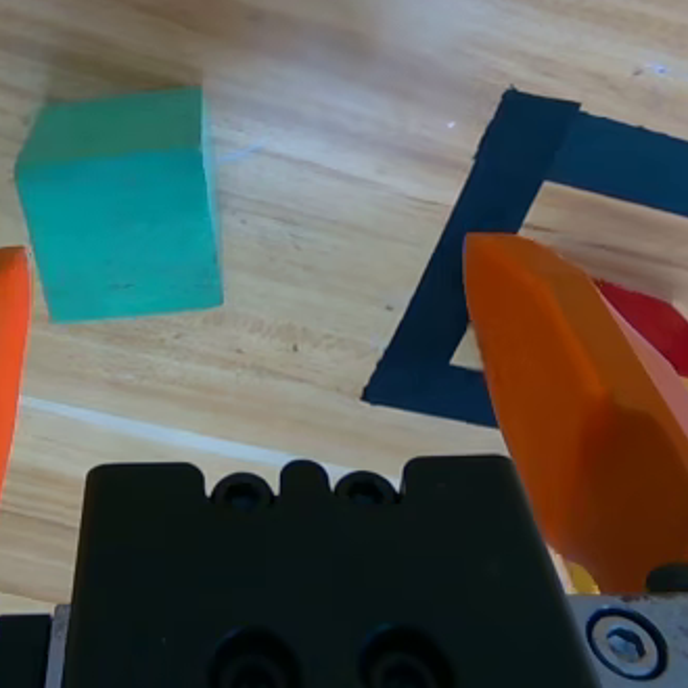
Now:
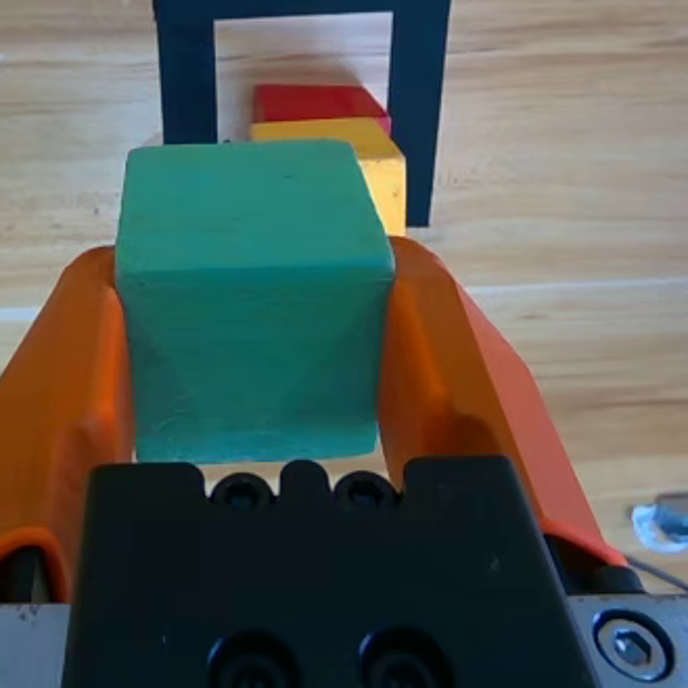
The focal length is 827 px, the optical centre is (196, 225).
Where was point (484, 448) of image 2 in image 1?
on the gripper
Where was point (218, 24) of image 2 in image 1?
[547, 185]
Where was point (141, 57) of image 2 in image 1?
[435, 194]
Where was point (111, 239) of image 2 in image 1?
[297, 383]
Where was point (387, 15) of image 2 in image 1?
out of view
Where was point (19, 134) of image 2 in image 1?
[242, 237]
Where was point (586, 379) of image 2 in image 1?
out of view
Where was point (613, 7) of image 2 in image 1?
out of view
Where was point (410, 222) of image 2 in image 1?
hidden
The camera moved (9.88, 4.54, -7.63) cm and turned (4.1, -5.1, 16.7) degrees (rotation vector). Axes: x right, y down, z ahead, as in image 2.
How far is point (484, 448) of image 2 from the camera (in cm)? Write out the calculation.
In image 1: it moves with the camera, so can't triangulate
Depth ~ 9.5 cm
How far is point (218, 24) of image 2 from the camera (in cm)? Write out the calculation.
In image 1: (547, 185)
Lens distortion: small
Without the rotation = (547, 185) rotated by (-4.1, 5.1, -16.7) degrees = (615, 129)
Shift in x = 615 - 218 = 397 px
Pixels from centre = 615 - 196 = 419 px
Depth = (focal length * move right - pixels from centre * move ahead) / shift = (827 * 9.88 - 419 * (-7.63)) / 397 = (8170.76 - (-3196.97)) / 397 = 11367.73 / 397 = 28.6 cm
